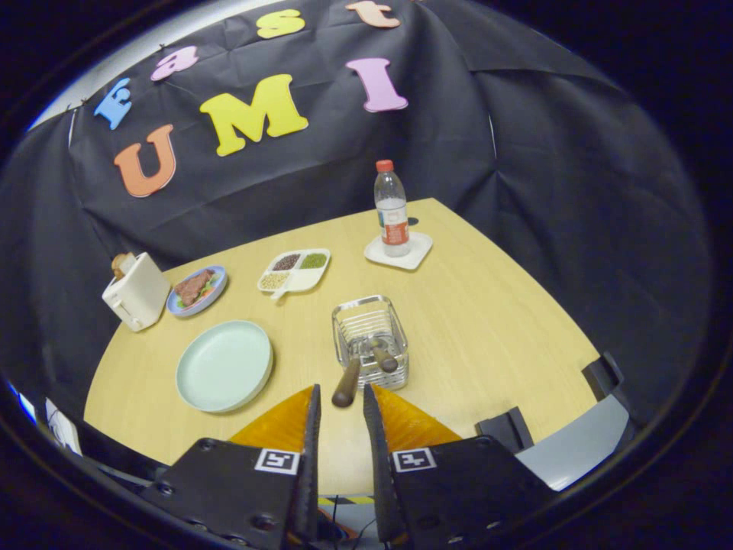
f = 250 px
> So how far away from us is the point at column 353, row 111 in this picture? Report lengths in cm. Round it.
The camera is 69 centimetres from the point at column 353, row 111.
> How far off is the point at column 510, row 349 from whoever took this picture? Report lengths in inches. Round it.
Its depth is about 11 inches.
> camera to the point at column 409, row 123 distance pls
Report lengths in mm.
I'd say 746 millimetres.
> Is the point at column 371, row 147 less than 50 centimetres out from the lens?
no
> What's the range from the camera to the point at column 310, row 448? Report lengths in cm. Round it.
I'd estimate 7 centimetres.
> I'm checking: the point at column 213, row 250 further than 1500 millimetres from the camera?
no
